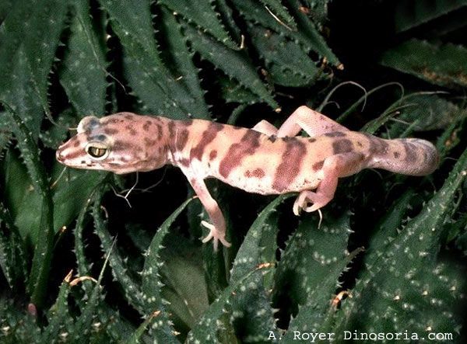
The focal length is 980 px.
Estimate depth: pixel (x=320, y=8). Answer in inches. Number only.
11.8
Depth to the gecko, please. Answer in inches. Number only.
11.1
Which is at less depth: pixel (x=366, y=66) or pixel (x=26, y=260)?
pixel (x=26, y=260)
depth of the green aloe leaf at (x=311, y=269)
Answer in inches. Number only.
10.4
